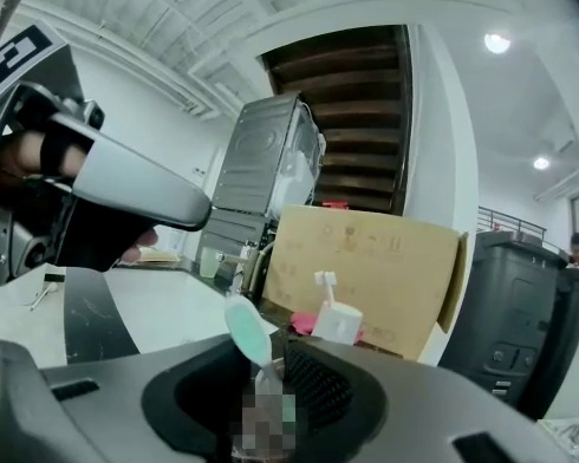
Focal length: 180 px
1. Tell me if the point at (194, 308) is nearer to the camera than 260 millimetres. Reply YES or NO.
NO
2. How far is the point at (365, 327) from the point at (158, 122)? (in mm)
2844 millimetres
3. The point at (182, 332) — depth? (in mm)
234 millimetres
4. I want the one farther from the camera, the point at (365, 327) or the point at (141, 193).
the point at (365, 327)
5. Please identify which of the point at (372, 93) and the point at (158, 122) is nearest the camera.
the point at (372, 93)
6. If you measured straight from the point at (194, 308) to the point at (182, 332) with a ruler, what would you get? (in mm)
103 millimetres
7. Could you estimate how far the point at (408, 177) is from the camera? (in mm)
1952 millimetres
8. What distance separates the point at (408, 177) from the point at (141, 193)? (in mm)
2488 millimetres
